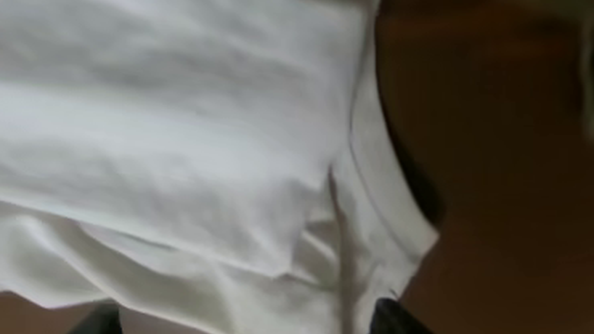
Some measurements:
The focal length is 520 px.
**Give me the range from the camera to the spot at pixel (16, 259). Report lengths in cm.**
Its depth is about 20.7 centimeters.

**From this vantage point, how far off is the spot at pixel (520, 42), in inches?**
Somewhere near 7.2 inches.

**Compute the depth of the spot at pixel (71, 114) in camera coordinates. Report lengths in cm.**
The depth is 16.9 centimeters.

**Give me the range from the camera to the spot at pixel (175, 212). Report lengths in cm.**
It's about 19.6 centimeters away.

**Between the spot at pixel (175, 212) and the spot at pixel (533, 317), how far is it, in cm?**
My estimate is 17.3 centimeters.

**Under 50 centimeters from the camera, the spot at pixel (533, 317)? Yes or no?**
yes

